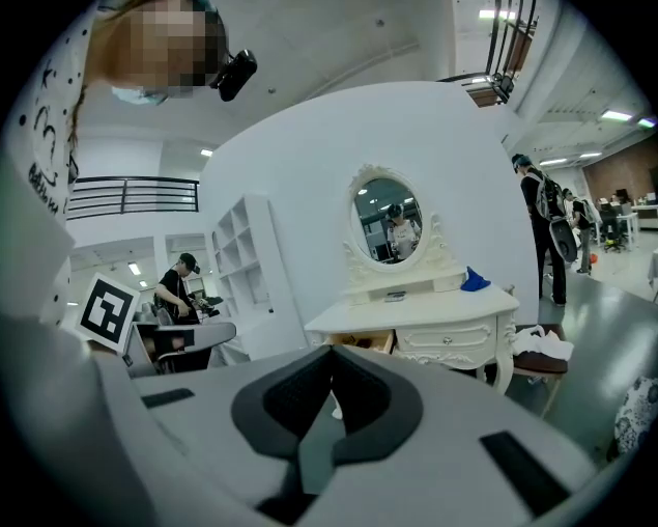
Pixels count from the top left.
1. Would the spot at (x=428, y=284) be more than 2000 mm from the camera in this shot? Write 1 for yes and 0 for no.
0
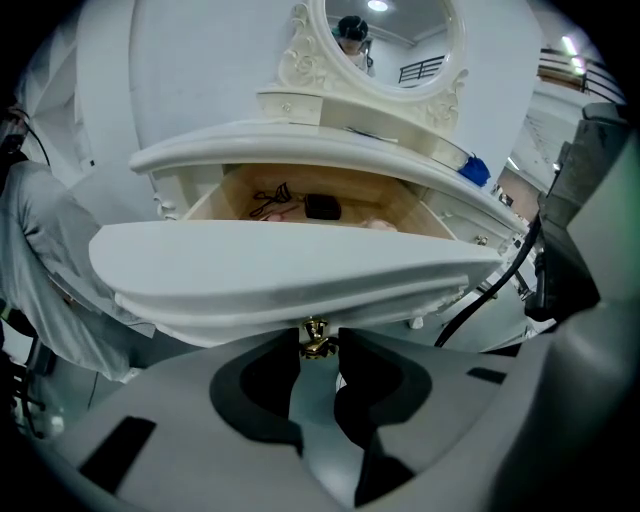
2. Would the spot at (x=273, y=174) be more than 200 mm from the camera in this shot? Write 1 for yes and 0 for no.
1
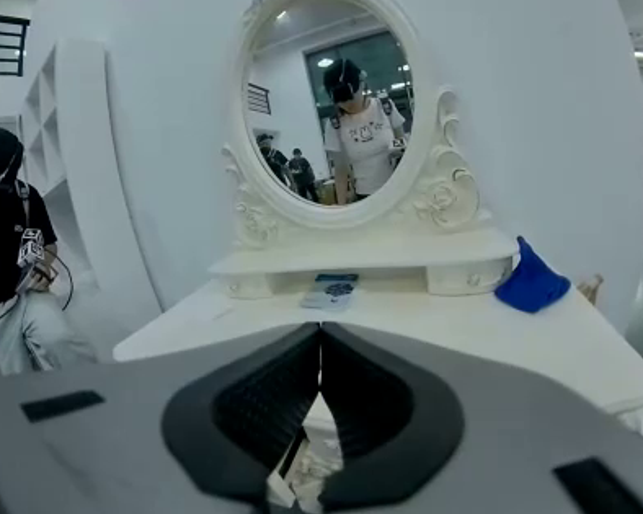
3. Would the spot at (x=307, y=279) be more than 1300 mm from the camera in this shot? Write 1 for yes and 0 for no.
0
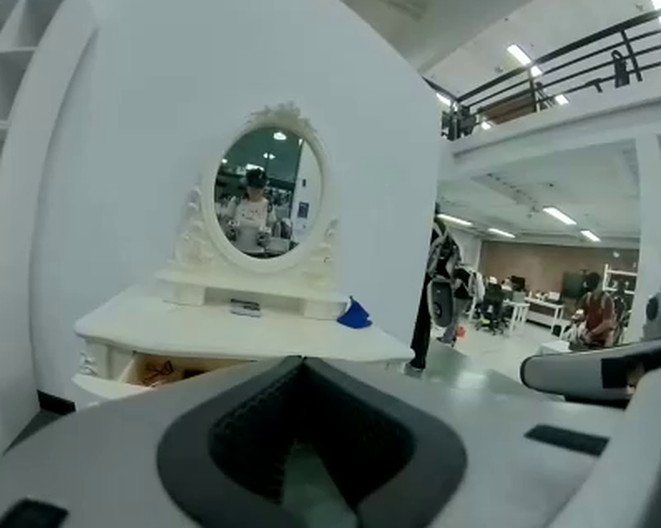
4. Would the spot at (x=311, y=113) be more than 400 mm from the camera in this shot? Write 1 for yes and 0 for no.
1
